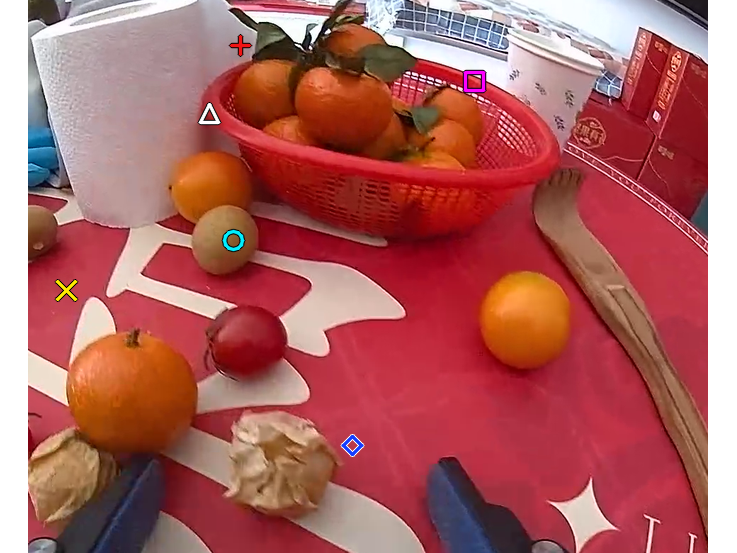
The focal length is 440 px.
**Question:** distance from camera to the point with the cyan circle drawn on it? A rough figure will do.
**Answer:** 16 centimeters

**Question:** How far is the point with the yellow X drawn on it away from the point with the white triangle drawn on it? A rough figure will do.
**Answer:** 10 centimeters

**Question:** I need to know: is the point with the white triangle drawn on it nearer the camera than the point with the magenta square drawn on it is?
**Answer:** Yep

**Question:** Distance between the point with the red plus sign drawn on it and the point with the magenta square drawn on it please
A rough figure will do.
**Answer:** 14 centimeters

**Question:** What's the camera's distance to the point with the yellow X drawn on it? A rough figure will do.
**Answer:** 15 centimeters

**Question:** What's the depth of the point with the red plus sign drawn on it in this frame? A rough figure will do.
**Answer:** 20 centimeters

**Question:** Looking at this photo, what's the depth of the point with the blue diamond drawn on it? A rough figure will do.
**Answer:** 12 centimeters

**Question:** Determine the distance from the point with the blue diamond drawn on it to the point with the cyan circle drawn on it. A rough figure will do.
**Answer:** 8 centimeters

